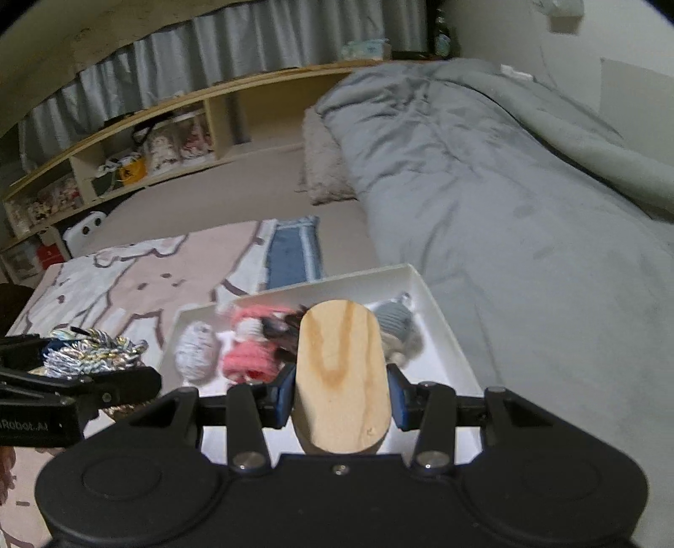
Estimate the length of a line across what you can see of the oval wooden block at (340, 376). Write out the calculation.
True size ≈ 3.6 cm
Opposite edges: (296, 376), (386, 376)
Size in pixels = 386 - 296 = 90 px
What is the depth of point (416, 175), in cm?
50.4
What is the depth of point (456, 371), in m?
0.282
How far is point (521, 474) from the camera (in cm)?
4.5
